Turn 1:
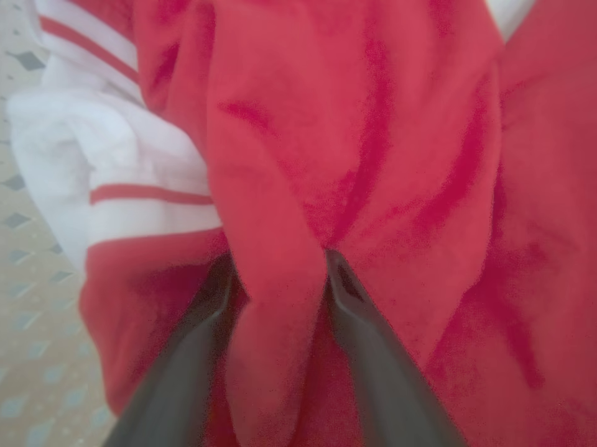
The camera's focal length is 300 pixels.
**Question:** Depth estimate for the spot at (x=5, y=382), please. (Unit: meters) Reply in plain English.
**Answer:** From where the picture was taken, the spot at (x=5, y=382) is about 0.100 meters away.

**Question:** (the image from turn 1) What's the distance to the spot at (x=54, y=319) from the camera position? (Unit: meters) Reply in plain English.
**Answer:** The distance between the lens and the spot at (x=54, y=319) is 0.123 meters.

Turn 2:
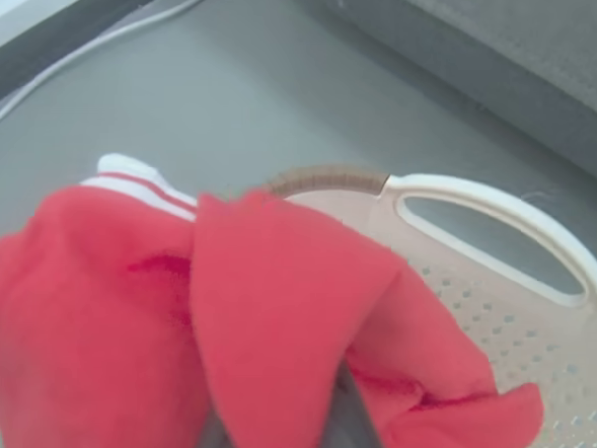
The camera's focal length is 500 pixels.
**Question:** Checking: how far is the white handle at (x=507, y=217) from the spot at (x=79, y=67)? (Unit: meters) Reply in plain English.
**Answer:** The vector from the white handle at (x=507, y=217) to the spot at (x=79, y=67) has a length of 0.445 meters.

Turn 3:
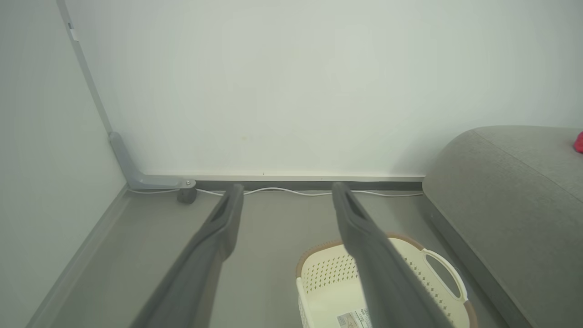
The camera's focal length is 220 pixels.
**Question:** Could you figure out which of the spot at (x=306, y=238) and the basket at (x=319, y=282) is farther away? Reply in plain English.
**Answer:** Of the spot at (x=306, y=238) and the basket at (x=319, y=282), the more remote from the camera is the spot at (x=306, y=238).

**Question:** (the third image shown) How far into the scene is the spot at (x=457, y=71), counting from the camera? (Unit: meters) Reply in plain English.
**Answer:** Looking through the camera, the spot at (x=457, y=71) is about 0.613 meters away.

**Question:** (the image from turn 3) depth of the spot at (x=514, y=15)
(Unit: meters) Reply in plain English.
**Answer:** Along the camera's viewing axis, the spot at (x=514, y=15) is 0.528 meters out.

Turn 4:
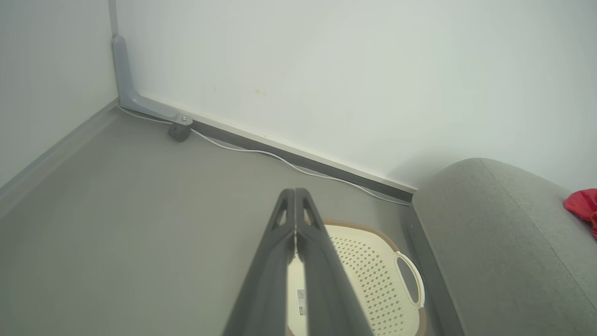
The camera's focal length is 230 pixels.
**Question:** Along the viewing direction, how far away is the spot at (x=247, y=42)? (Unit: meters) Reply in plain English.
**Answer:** The distance between the lens and the spot at (x=247, y=42) is 0.570 meters.

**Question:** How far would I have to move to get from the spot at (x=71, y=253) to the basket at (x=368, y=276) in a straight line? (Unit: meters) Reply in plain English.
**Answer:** The 3D distance between the spot at (x=71, y=253) and the basket at (x=368, y=276) comes to 0.635 meters.

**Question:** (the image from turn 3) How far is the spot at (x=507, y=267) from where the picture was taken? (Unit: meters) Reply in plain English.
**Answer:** Judging by eye, the spot at (x=507, y=267) is 0.433 meters from the camera.

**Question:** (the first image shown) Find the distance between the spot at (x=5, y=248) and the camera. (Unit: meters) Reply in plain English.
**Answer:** The estimated depth of the spot at (x=5, y=248) from the camera is 0.107 meters.

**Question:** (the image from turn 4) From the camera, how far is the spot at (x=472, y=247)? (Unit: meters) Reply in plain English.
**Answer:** The estimated depth of the spot at (x=472, y=247) from the camera is 0.501 meters.

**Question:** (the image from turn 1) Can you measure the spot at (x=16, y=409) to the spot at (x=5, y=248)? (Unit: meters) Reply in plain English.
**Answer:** The distance separating the spot at (x=16, y=409) and the spot at (x=5, y=248) is roughly 0.060 meters.

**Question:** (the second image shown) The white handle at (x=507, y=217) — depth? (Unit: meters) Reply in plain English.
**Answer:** Measured from the camera, the white handle at (x=507, y=217) is 0.224 meters away.

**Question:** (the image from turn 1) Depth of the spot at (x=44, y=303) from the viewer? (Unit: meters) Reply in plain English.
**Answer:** The distance from the camera to the spot at (x=44, y=303) comes out to 0.121 meters.

